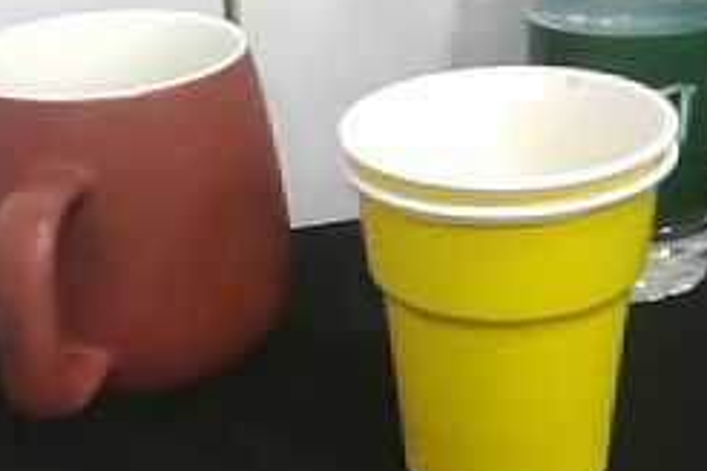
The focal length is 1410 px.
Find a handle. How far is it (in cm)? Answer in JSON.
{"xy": [47, 374], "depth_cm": 33.1}
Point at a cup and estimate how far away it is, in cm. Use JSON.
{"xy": [119, 173], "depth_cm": 34.0}
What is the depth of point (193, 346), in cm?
36.7
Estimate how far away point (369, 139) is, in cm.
30.7
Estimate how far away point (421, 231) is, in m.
0.285
